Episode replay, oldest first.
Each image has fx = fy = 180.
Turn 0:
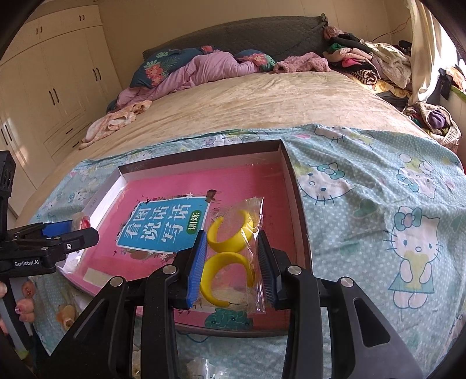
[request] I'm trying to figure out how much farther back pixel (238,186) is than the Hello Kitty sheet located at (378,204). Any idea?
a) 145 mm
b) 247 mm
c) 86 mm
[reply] c
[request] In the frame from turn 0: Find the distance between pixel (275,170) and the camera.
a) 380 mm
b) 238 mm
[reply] b
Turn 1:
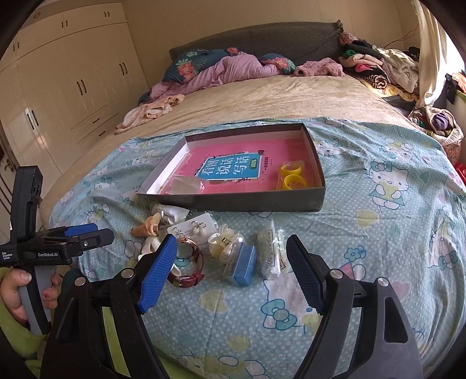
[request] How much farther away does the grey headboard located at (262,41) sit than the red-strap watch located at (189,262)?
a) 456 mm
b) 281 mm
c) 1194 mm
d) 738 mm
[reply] c
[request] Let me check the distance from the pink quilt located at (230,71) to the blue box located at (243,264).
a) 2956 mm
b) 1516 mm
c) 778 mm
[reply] b
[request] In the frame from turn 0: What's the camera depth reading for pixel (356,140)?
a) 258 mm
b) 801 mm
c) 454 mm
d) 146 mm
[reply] a
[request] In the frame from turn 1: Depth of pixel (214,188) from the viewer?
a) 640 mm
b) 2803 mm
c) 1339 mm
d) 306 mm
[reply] d
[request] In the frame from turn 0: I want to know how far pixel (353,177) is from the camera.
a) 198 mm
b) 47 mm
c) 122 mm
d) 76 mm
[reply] a
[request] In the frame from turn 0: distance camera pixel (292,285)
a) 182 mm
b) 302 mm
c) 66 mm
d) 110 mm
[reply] c
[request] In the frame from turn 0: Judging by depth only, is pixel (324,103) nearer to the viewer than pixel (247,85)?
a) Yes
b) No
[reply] a
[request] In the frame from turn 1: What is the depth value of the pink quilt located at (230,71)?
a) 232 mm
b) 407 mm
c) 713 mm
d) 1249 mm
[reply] d
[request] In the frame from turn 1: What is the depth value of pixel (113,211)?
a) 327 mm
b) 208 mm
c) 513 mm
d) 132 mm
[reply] a
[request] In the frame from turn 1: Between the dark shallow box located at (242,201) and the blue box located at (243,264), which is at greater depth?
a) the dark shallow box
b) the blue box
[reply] a
